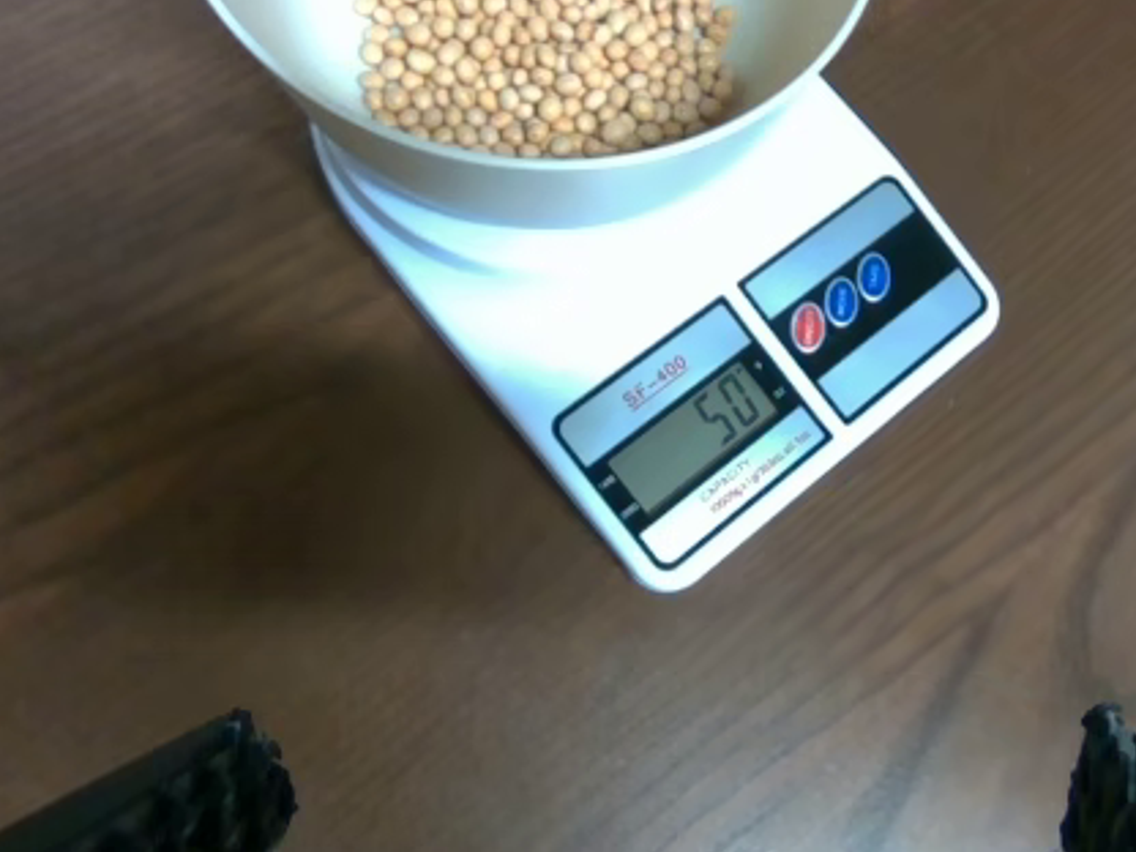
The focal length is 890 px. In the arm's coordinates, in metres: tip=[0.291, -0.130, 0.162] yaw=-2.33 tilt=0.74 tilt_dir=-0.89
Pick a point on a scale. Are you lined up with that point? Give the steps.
Scale: at (697, 342)
Where the gripper would land if lowered vertically: (607, 740)
Gap right in the image ≈ 0.022 m
Gap up in the image ≈ 0.116 m
Image right, in the arm's axes = (cos(yaw), sin(yaw)) = (cos(-2.33), sin(-2.33)) = (-0.688, -0.725)
Image up, in the arm's axes = (-sin(yaw), cos(yaw)) = (0.725, -0.688)
Move = gap right × image right + gap up × image up = 0.022 × (-0.688, -0.725) + 0.116 × (0.725, -0.688) = (0.069, -0.096) m
Target = tip + move = (0.291, -0.130) + (0.069, -0.096) = (0.360, -0.226) m
Length of the move = √(0.069² + (-0.096)²) = 0.118 m
Lined up (within 0.02 m)? 0.118 ≥ 0.02, so no
